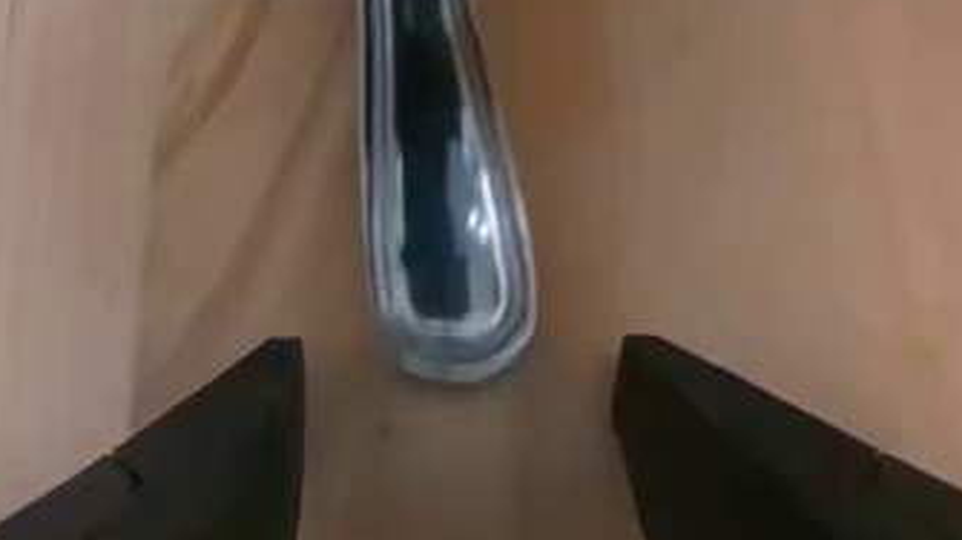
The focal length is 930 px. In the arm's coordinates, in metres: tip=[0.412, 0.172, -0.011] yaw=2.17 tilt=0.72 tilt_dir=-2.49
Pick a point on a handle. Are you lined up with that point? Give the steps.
Handle: at (443, 205)
Going straight down, the gripper lands at: (478, 373)
Gap right in the picture ≈ -0.003 m
Gap up in the picture ≈ 0.020 m
Picture right, in the arm's axes = (cos(yaw), sin(yaw)) = (cos(2.17), sin(2.17)) = (-0.564, 0.826)
Picture up, in the arm's axes = (-sin(yaw), cos(yaw)) = (-0.826, -0.564)
Move = gap right * picture right + gap up * picture up = -0.003 * (-0.564, 0.826) + 0.020 * (-0.826, -0.564) = (-0.015, -0.014) m
Goal = tip + move = (0.412, 0.172) + (-0.015, -0.014) = (0.397, 0.158) m
Length of the move = sqrt((-0.015)^2 + (-0.014)^2) = 0.021 m
Lined up (within 0.02 m)? 0.021 >= 0.02, so no
